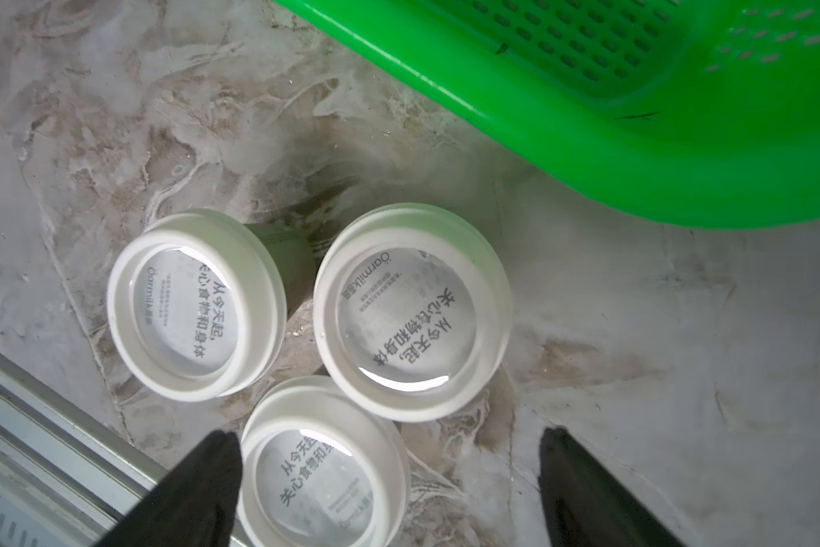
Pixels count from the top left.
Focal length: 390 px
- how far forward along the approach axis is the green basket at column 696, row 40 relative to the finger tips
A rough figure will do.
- 116 millimeters
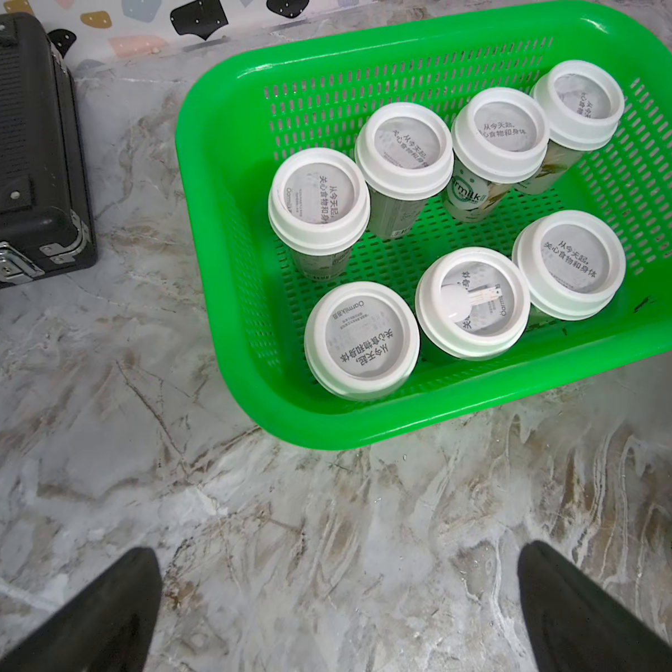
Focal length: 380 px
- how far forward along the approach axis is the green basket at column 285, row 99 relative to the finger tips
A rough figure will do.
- 268 millimeters
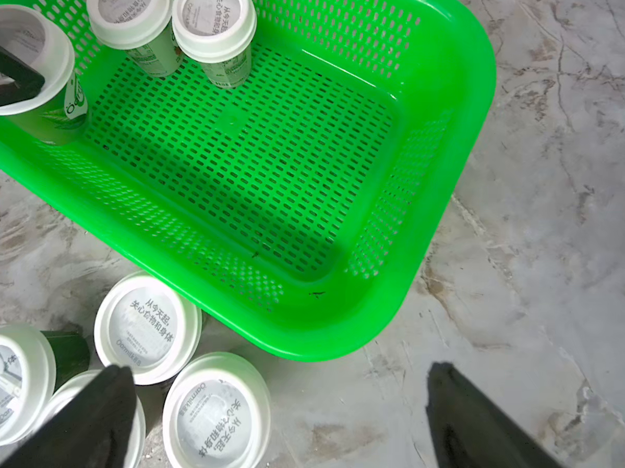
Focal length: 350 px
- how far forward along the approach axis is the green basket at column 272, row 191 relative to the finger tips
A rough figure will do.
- 227 millimeters
